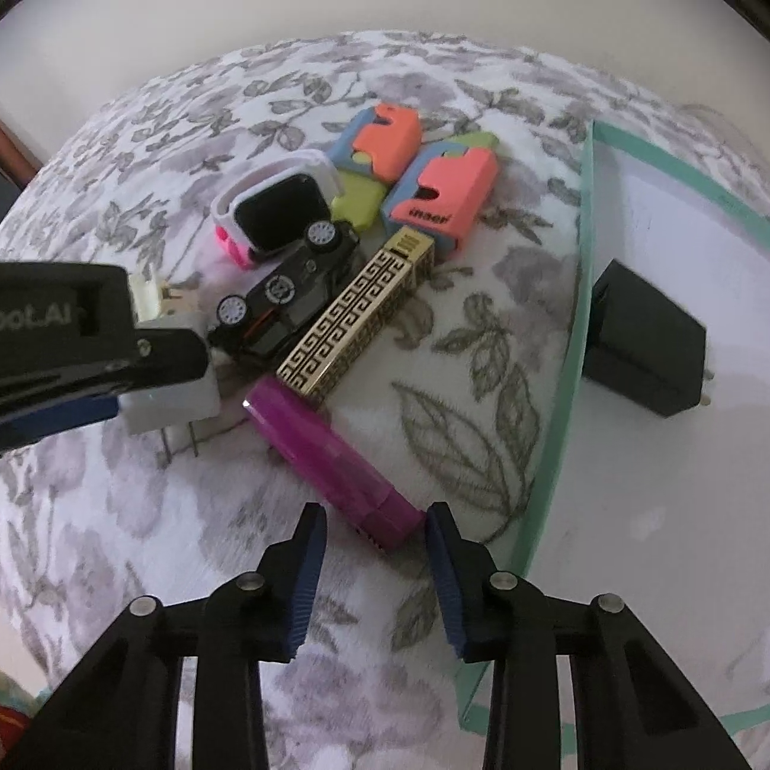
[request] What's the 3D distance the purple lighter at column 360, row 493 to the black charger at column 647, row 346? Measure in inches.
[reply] 4 inches
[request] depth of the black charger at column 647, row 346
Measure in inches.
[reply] 4 inches
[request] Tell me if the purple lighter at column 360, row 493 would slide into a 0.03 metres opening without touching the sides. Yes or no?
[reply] Yes
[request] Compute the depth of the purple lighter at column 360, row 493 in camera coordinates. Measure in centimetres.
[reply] 12 centimetres
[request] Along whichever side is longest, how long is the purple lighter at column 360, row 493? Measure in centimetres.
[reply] 7 centimetres
